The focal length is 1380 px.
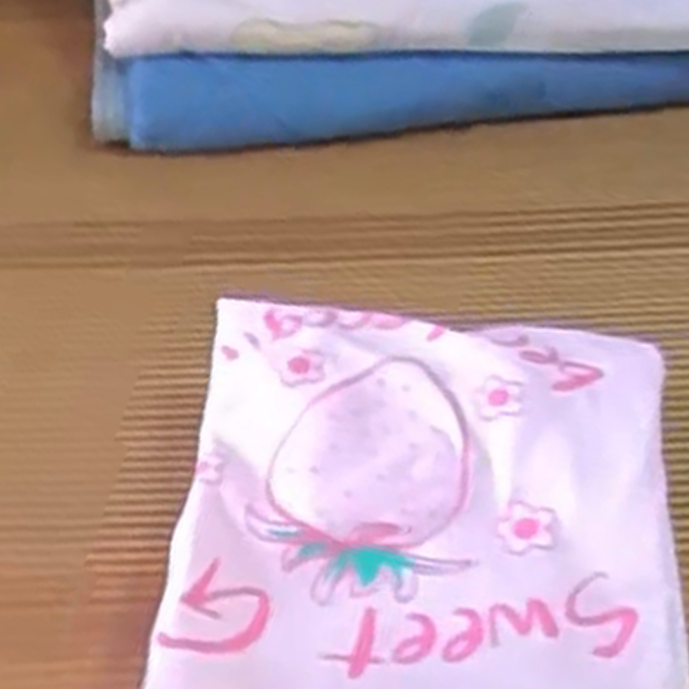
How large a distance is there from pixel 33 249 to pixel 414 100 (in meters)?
0.244

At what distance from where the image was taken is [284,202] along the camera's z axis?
2.549ft

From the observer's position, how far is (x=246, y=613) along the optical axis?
50.4 centimetres

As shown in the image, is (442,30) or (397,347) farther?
(442,30)

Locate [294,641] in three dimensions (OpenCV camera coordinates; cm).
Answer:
(-1.8, 10.6, 49.8)

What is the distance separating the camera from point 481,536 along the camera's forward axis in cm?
53.6

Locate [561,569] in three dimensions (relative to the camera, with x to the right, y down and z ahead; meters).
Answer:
(0.081, 0.084, 0.526)

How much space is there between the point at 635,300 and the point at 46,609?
0.344m

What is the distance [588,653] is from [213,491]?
15.0cm

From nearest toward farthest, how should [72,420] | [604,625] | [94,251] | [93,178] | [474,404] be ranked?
[604,625] → [474,404] → [72,420] → [94,251] → [93,178]

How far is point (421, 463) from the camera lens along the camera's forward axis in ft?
1.795

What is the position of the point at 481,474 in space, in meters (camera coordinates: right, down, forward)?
(0.054, 0.051, 0.551)

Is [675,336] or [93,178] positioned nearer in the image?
[675,336]

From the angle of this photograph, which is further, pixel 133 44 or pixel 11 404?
pixel 133 44

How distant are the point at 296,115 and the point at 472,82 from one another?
0.350ft

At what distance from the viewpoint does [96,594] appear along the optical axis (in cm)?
57.7

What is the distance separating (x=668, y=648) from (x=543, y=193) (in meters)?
0.351

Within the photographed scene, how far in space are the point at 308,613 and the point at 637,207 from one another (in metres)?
0.364

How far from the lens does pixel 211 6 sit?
78.2 centimetres

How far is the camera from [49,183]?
0.816 m

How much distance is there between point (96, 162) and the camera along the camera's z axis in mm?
825

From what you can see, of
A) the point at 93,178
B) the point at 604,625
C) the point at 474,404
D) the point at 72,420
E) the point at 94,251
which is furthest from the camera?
the point at 93,178

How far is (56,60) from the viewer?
916mm
